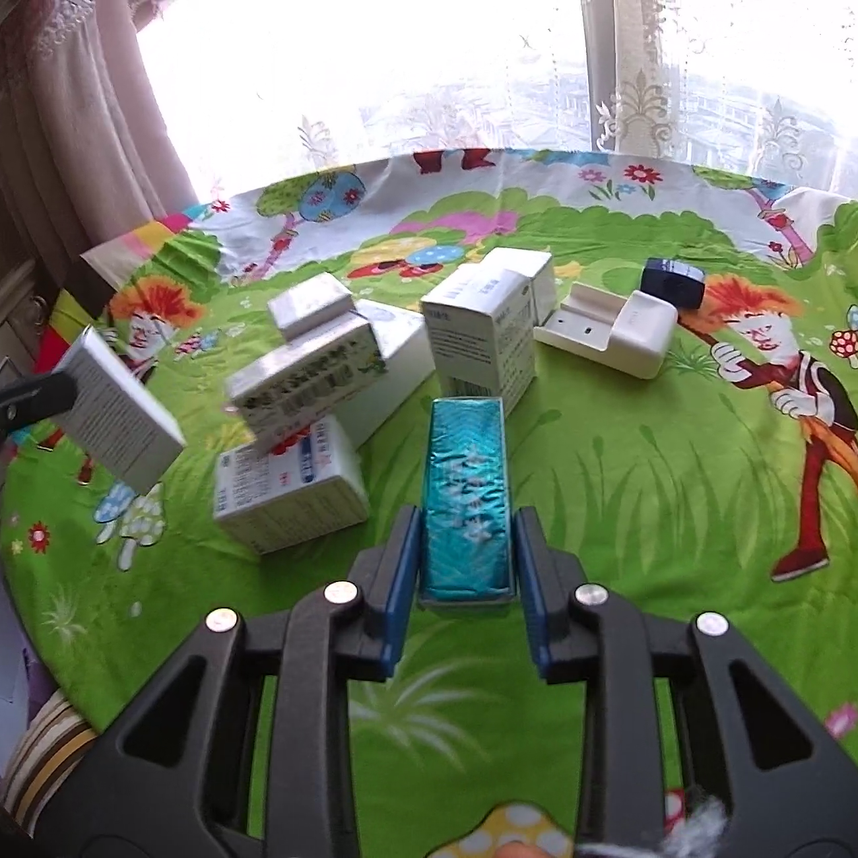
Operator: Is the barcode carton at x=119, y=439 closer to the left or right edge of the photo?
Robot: Left
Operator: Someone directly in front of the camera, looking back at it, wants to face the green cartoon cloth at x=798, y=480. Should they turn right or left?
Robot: Left
